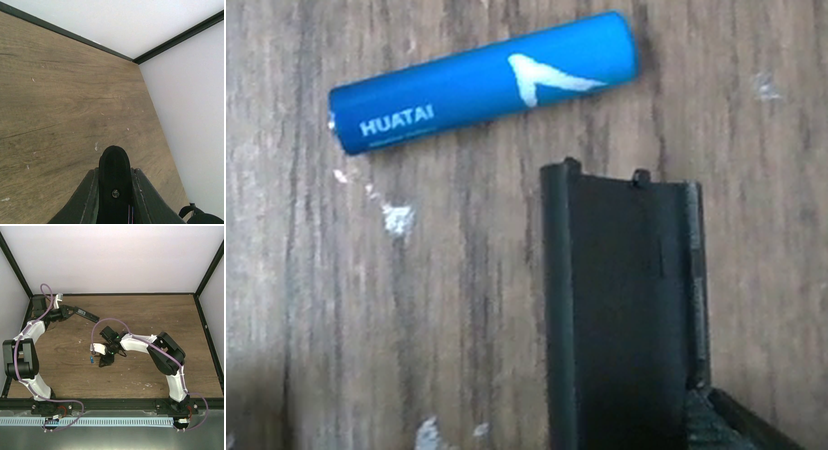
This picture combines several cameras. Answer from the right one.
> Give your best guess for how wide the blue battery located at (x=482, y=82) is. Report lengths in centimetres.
I'd put it at 1.0 centimetres.
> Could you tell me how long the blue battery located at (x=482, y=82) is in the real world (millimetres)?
43 millimetres or so.
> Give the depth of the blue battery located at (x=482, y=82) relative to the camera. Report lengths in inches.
Approximately 3.8 inches.
